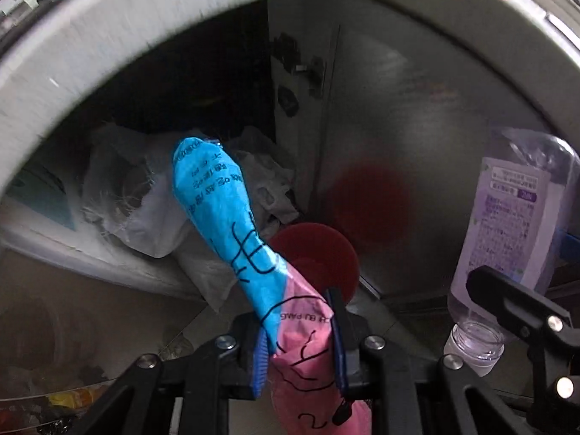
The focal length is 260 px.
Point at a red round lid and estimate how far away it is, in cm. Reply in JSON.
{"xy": [319, 258], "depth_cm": 72.4}
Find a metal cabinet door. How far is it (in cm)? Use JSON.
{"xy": [413, 131], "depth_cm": 23.4}
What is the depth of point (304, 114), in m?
0.356
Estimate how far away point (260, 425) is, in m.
0.638
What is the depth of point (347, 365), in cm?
6.9
